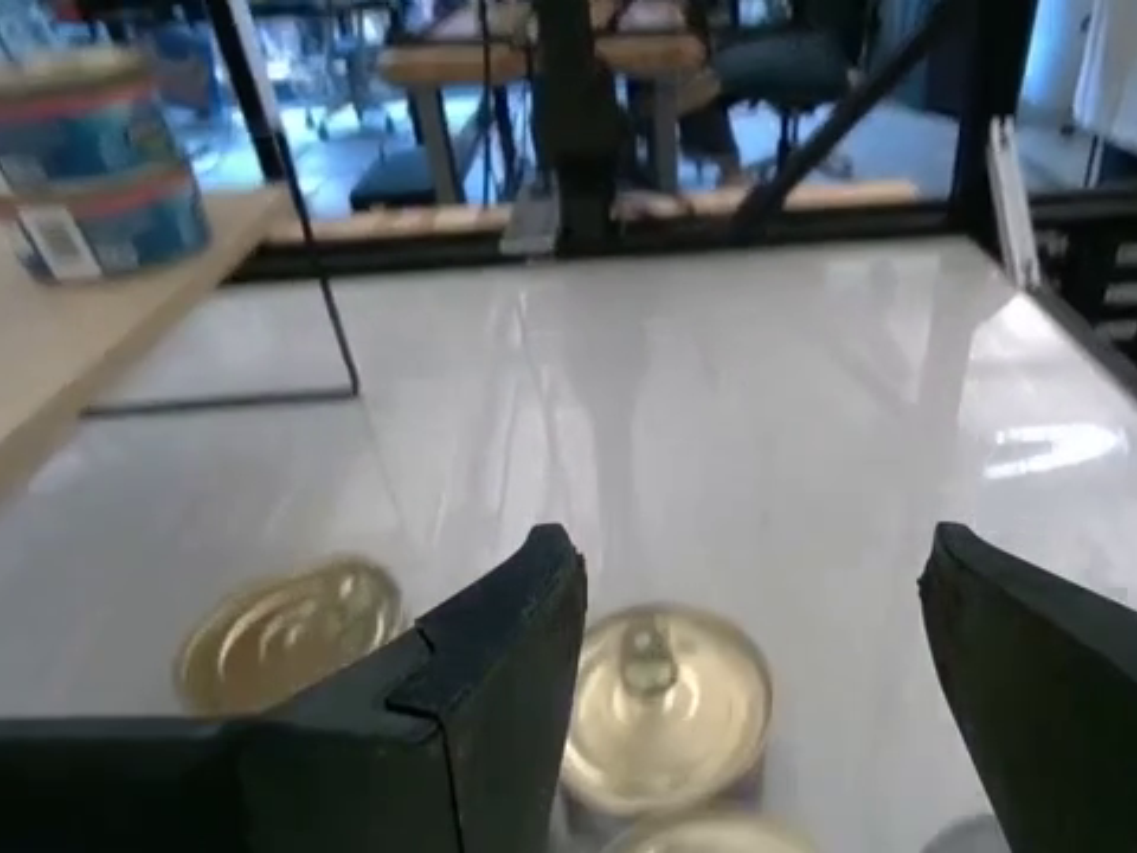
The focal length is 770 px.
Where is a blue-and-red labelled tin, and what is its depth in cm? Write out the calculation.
Location: (107, 233)
Endpoints: (92, 189), (106, 275)
Apparent size = √((106 − 92)² + (275 − 189)²) = 87 px
Actual size ≈ 3.8 cm
Depth = focal length × actual size ÷ apparent size = 770 × 3.8 ÷ 87 = 33.6 cm
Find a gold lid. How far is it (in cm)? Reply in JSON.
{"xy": [302, 624], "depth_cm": 31.3}
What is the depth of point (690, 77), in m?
2.066
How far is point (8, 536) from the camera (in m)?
0.433
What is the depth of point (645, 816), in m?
0.243
